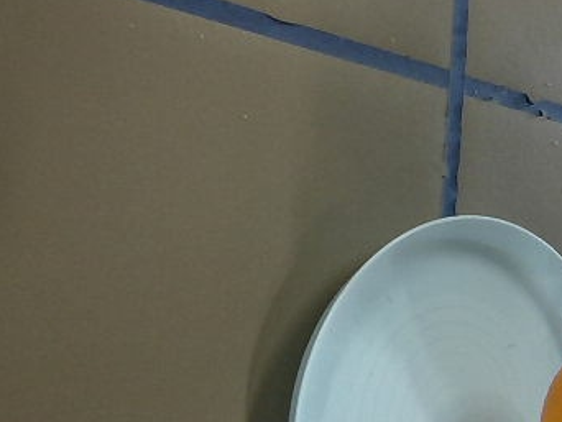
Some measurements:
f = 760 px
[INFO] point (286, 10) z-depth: 12.9 in
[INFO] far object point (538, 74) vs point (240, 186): point (538, 74)
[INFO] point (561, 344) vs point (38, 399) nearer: point (38, 399)
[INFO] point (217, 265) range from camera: 12.1 in
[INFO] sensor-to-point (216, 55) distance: 12.3 in
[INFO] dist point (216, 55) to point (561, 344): 9.0 in
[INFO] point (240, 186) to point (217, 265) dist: 1.3 in
